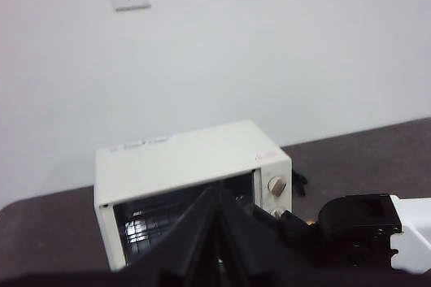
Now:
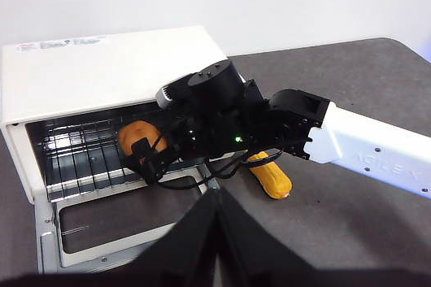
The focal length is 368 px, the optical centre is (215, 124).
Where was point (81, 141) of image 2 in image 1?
[155, 225]
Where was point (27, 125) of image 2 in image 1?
[114, 207]
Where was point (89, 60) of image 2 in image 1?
[161, 154]
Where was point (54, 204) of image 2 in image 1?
hidden
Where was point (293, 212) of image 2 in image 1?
hidden
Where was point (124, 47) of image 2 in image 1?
[188, 142]
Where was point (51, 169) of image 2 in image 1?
[131, 252]
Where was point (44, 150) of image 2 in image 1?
[126, 234]
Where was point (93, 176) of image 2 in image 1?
hidden
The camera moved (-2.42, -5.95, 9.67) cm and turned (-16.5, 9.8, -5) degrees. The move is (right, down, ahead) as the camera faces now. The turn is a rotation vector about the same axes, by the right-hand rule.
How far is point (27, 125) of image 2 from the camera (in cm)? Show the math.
In image 1: (114, 207)
Lens distortion: small
Corrected for the turn = (114, 207) rotated by (16.5, -9.8, 5) degrees = (42, 89)
Shift in y = 89 - 125 = -36 px
Pixels from centre = 89 - 124 = -35 px
Depth = (focal length · move down - pixels from centre · move ahead) / shift = (368 · (-5.95) - (-35) · 9.67) / (-36) = (-2189.6 - (-338.45)) / (-36) = -1851.15 / (-36) = 51.4 cm
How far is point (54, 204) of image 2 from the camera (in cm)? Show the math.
In image 1: hidden, so can't triangulate
Depth ≈ 57.7 cm
